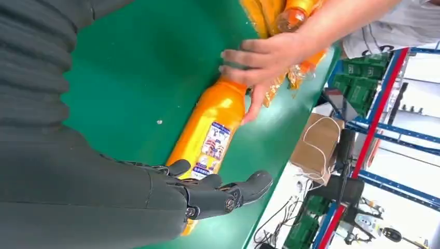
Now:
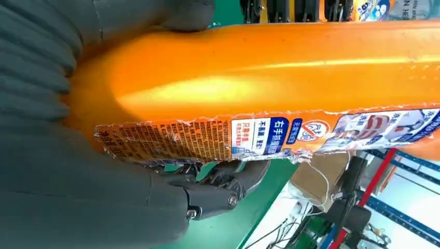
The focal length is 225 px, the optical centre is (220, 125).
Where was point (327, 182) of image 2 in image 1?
[324, 156]
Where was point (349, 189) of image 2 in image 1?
[343, 158]
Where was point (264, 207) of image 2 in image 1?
[271, 188]
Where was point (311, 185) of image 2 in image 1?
[309, 161]
